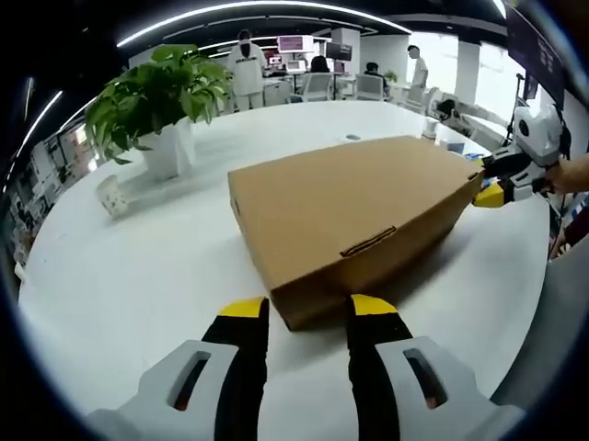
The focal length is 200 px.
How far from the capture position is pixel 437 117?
10.961 feet

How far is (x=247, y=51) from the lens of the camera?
1789 mm

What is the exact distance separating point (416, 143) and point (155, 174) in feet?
1.768

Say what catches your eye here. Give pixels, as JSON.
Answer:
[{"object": "white bench", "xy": [138, 276]}]

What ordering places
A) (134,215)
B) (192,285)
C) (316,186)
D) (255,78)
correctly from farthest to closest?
(255,78), (134,215), (192,285), (316,186)

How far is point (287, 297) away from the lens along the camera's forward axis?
0.098 metres

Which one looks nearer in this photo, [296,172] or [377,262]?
[377,262]

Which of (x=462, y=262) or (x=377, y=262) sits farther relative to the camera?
(x=462, y=262)

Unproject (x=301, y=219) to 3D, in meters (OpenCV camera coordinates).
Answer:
(-0.001, 0.004, 0.126)

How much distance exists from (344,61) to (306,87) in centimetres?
173.5

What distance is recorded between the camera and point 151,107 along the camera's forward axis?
0.802ft

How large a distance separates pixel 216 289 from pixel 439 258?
0.282 meters

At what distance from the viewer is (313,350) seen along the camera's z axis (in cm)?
14.6

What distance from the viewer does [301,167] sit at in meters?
0.179

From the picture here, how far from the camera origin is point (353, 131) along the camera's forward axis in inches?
21.63

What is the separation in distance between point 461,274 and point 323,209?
221 mm

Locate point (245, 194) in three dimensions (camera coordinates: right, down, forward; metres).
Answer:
(-0.048, -0.016, 0.157)

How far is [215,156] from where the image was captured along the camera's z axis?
0.448 meters
